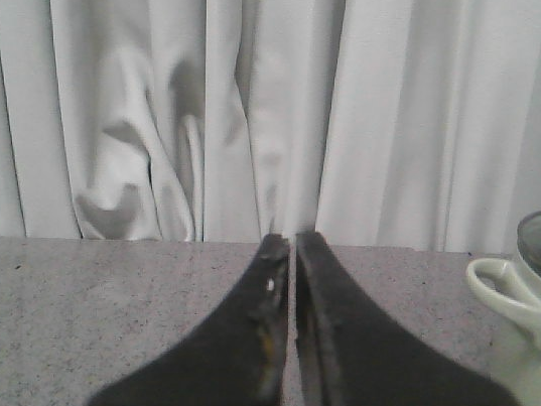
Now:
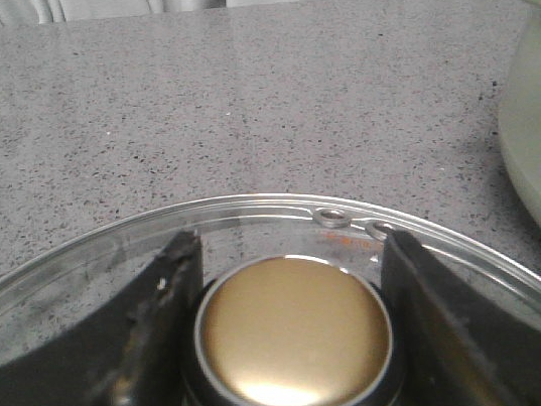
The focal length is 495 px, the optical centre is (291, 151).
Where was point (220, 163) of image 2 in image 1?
hidden
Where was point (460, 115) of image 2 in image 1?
[474, 354]
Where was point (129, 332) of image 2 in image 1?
on the gripper
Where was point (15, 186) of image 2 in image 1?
hidden
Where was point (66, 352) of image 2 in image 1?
on the gripper
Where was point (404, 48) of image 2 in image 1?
[440, 296]
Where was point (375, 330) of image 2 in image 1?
out of view
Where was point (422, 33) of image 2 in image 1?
[455, 286]
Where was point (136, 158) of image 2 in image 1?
hidden
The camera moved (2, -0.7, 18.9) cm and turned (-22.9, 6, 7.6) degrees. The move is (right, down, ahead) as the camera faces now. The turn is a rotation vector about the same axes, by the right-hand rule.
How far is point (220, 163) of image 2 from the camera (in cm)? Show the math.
Same point in image 1: hidden, so can't triangulate
Estimated depth ≈ 27.6 cm
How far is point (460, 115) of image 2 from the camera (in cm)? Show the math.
Same point in image 1: (474, 354)
Lens distortion: small
With the camera's turn undone = (474, 354) rotated by (22.9, -6, -7.6) degrees = (417, 124)
Shift in x = 417 - 460 = -43 px
Pixels from centre = 417 - 291 = 126 px
Depth = (focal length · move right - pixels from centre · move ahead) / shift = (495 · 2 - 126 · 18.9) / (-43) = (990 - 2381.4) / (-43) = -1391.4 / (-43) = 32.4 cm
